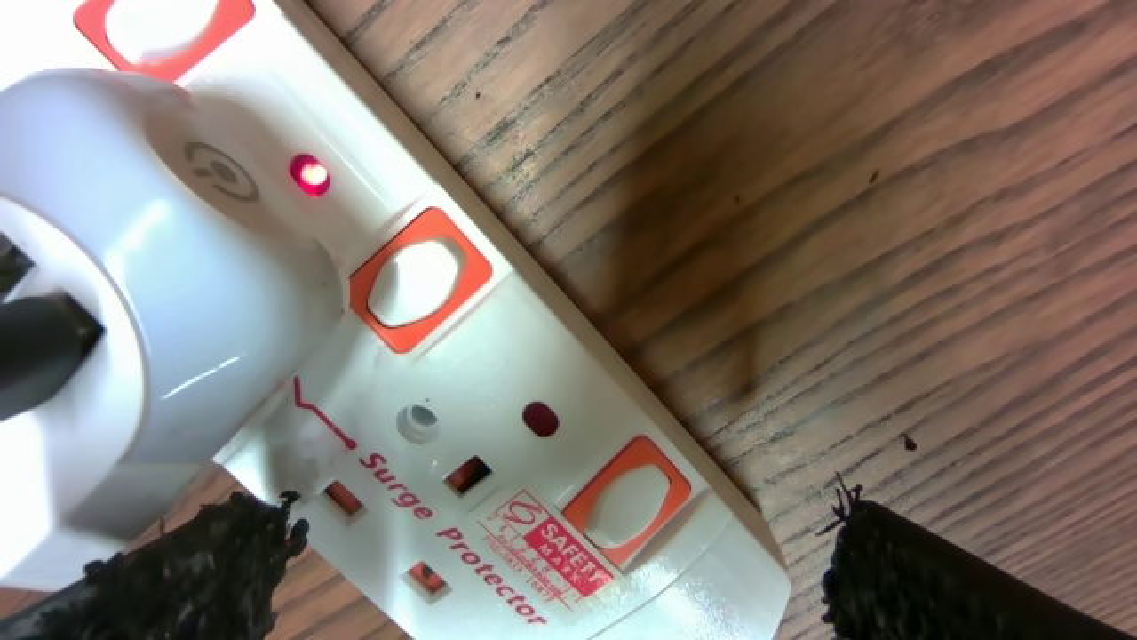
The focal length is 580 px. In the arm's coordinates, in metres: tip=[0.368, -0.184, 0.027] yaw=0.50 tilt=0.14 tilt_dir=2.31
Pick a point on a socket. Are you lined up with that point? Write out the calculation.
Socket: at (533, 466)
Spot straight below the gripper: (564, 498)
Error right in the image ≈ -0.005 m
Error up in the image ≈ 0.005 m
Image right, in the arm's axes = (cos(yaw), sin(yaw)) = (cos(0.50), sin(0.50)) = (0.878, 0.479)
Image up, in the arm's axes = (-sin(yaw), cos(yaw)) = (-0.479, 0.878)
Move = error right × image right + error up × image up = -0.005 × (0.878, 0.479) + 0.005 × (-0.479, 0.878) = (-0.007, 0.002) m
New position = tip + move = (0.368, -0.184) + (-0.007, 0.002) = (0.361, -0.182) m
Distance to move = √((-0.007)² + 0.002²) = 0.007 m
Lined up (within 0.02 m)? 0.007 < 0.02, so yes
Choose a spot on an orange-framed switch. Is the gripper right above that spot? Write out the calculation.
Orange-framed switch: at (626, 498)
Spot straight below the gripper: (564, 498)
Error right in the image ≈ 0.012 m
Error up in the image ≈ -0.001 m
Image right, in the arm's axes = (cos(yaw), sin(yaw)) = (cos(0.50), sin(0.50)) = (0.878, 0.479)
Image up, in the arm's axes = (-sin(yaw), cos(yaw)) = (-0.479, 0.878)
Move = error right × image right + error up × image up = 0.012 × (0.878, 0.479) + (-0.001) × (-0.479, 0.878) = (0.011, 0.005) m
New position = tip + move = (0.368, -0.184) + (0.011, 0.005) = (0.379, -0.179) m
Distance to move = √(0.011² + 0.005²) = 0.012 m
Lined up (within 0.02 m)? 0.012 < 0.02, so yes
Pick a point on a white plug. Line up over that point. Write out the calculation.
White plug: at (160, 267)
Spot straight below the gripper: (564, 498)
Error right in the image ≈ -0.042 m
Error up in the image ≈ 0.048 m
Image right, in the arm's axes = (cos(yaw), sin(yaw)) = (cos(0.50), sin(0.50)) = (0.878, 0.479)
Image up, in the arm's axes = (-sin(yaw), cos(yaw)) = (-0.479, 0.878)
Move = error right × image right + error up × image up = -0.042 × (0.878, 0.479) + 0.048 × (-0.479, 0.878) = (-0.060, 0.022) m
New position = tip + move = (0.368, -0.184) + (-0.060, 0.022) = (0.308, -0.162) m
Distance to move = √((-0.060)² + 0.022²) = 0.064 m
Already lined up (within 0.02 m)? 0.064 ≥ 0.02, so no
